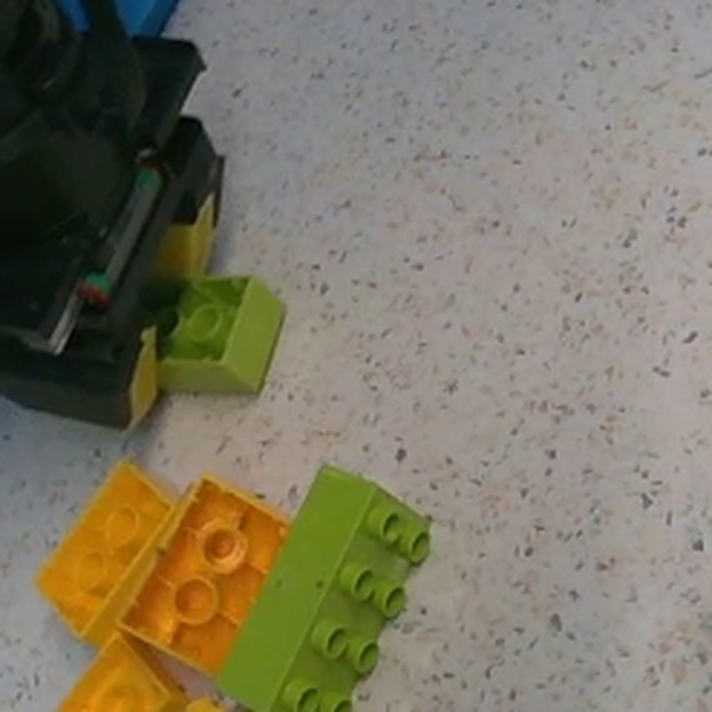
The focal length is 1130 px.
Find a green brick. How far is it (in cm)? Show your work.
Pixel: (306, 644)
Edges: (268, 576), (380, 630)
Span in pixels = √((380 − 268)² + (630 − 576)²) = 124 px
True span ≈ 3.3 cm
Depth = focal length × true span ÷ span in pixels = 1130 × 3.3 ÷ 124 = 30.1 cm
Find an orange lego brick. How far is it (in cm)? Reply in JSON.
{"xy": [128, 701], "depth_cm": 31.9}
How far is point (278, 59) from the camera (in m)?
0.42
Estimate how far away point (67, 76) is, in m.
0.26
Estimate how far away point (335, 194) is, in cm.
38.0
